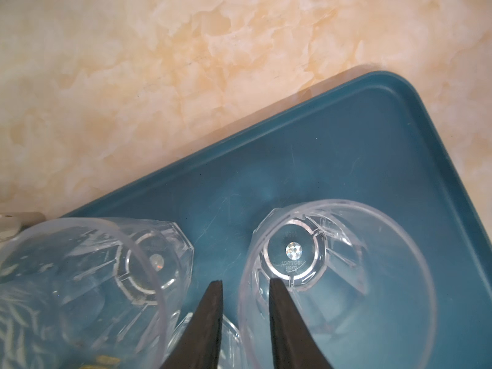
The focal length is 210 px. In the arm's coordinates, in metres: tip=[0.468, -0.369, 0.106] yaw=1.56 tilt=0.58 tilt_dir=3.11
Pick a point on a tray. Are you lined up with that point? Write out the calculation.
Tray: at (361, 153)
Spot straight below the gripper: (242, 251)
Error right in the image ≈ 0.105 m
Error up in the image ≈ 0.078 m
Image right, in the arm's axes = (cos(yaw), sin(yaw)) = (cos(1.56), sin(1.56)) = (0.011, 1.000)
Image up, in the arm's axes = (-sin(yaw), cos(yaw)) = (-1.000, 0.011)
Move = error right * image right + error up * image up = 0.105 * (0.011, 1.000) + 0.078 * (-1.000, 0.011) = (-0.077, 0.106) m
New position = tip + move = (0.468, -0.369) + (-0.077, 0.106) = (0.391, -0.263) m
Distance to move = sqrt((-0.077)^2 + 0.106^2) = 0.131 m
Lined up (within 0.02 m)? 0.131 >= 0.02, so no
